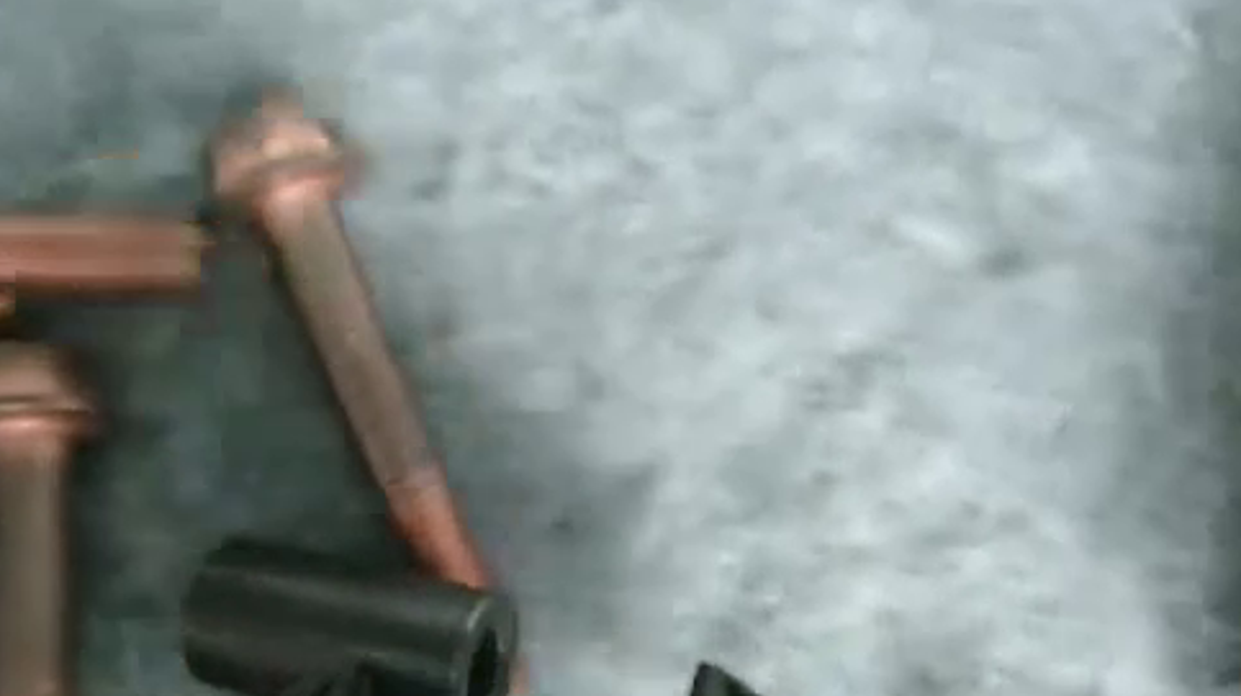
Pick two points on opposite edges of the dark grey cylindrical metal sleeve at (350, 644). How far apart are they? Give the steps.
True size ≈ 3.8 cm
Opposite edges: (184, 609), (508, 678)
Apparent size = √((508 - 184)² + (678 - 609)²) = 331 px
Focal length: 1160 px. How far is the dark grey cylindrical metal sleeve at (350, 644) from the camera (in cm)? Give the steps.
Distance from the camera = focal length · true size / apparent size = 1160 · 3.8 / 331 = 13.3 cm
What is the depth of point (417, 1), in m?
0.144
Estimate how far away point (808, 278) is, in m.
0.143
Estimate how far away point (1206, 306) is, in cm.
14.5
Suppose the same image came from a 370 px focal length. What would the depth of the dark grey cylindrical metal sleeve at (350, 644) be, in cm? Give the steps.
Distance from the camera = focal length · true size / apparent size = 370 · 3.8 / 331 = 4.2 cm
